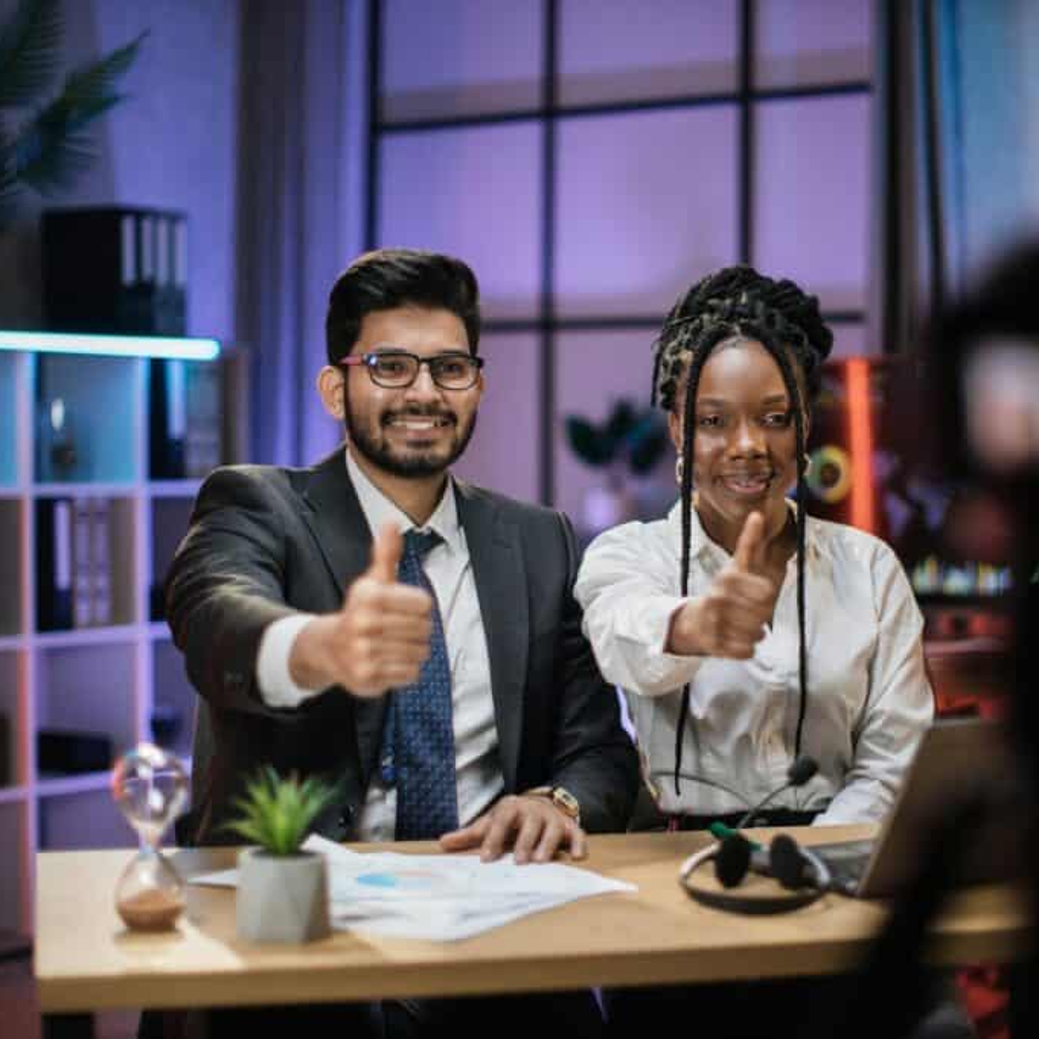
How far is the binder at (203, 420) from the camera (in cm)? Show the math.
Edge pixels: (205, 363), (202, 478)
Real size ≈ 31.8 cm
Size in pixels = √((205 - 202)² + (478 - 363)²) = 115 px
Focal length ≈ 1750 px
Distance from the camera = focal length × real size / size in pixels = 1750 × 31.8 / 115 = 483.9 cm
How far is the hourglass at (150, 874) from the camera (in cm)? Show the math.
Edge pixels: (151, 744), (151, 931)
Real size ≈ 17.2 cm
Size in pixels = 931 - 744 = 187 px
Distance from the camera = focal length × real size / size in pixels = 1750 × 17.2 / 187 = 161.0 cm
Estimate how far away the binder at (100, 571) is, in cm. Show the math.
Edge pixels: (102, 504), (100, 625)
Real size ≈ 31.2 cm
Size in pixels = √((102 - 100)² + (625 - 504)²) = 121 px
Distance from the camera = focal length × real size / size in pixels = 1750 × 31.2 / 121 = 451.2 cm
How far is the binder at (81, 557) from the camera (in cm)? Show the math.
Edge pixels: (82, 510), (81, 628)
Real size ≈ 30.1 cm
Size in pixels = √((82 - 81)² + (628 - 510)²) = 118 px
Distance from the camera = focal length × real size / size in pixels = 1750 × 30.1 / 118 = 446.4 cm
